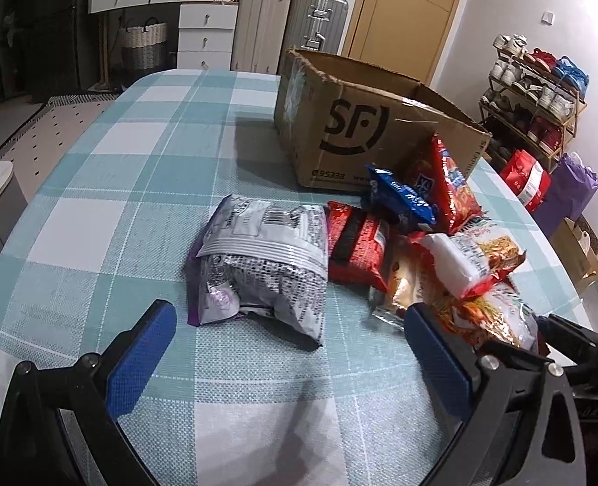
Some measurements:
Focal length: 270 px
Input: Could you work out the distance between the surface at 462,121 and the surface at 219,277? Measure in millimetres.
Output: ~307 millimetres
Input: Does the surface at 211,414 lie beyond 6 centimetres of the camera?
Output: Yes
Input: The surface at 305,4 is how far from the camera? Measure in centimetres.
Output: ~114.0 centimetres
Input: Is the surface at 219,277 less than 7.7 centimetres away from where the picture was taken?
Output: No
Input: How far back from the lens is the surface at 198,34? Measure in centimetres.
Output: ~119.9 centimetres
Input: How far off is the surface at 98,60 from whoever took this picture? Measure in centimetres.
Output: ~119.9 centimetres
